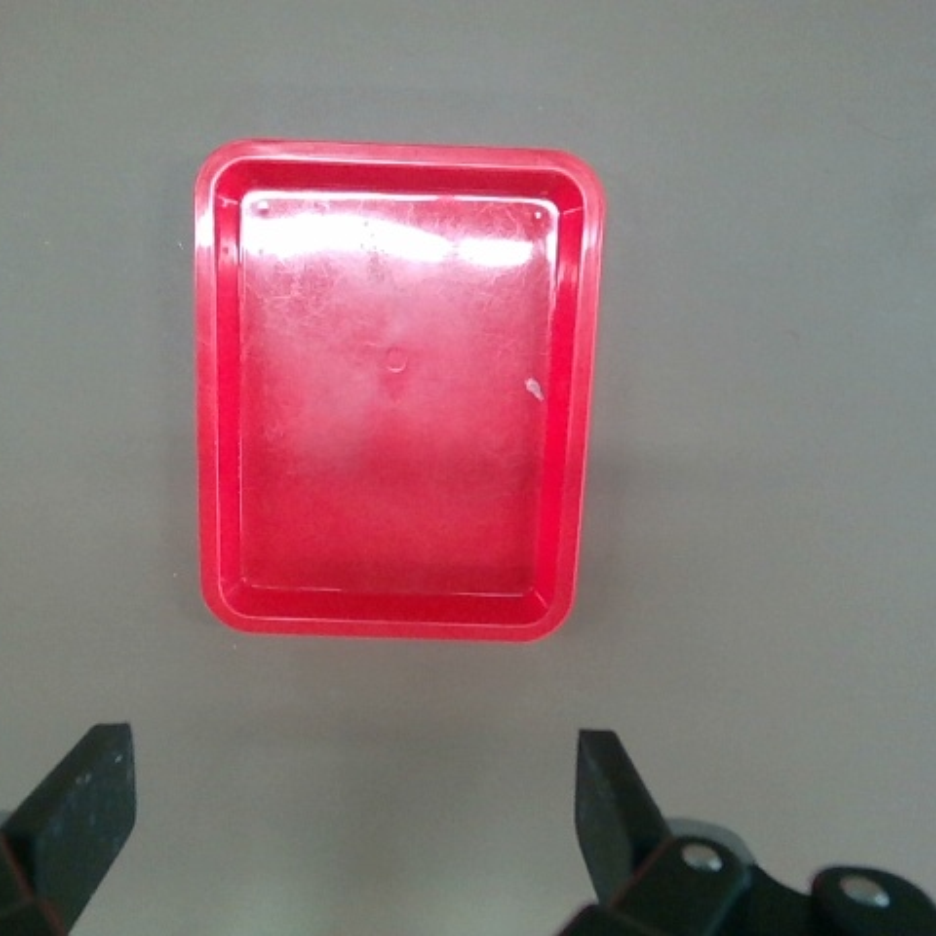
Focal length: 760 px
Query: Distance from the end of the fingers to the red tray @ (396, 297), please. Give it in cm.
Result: 40.1 cm
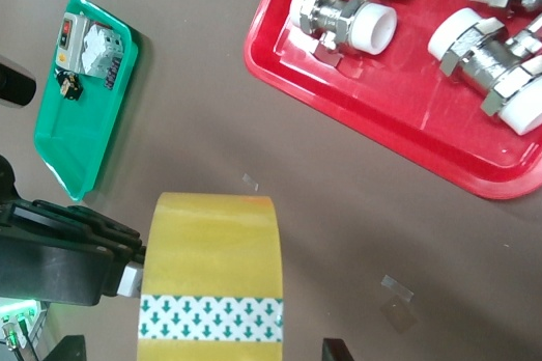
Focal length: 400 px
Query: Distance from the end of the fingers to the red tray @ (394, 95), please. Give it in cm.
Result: 31.3 cm
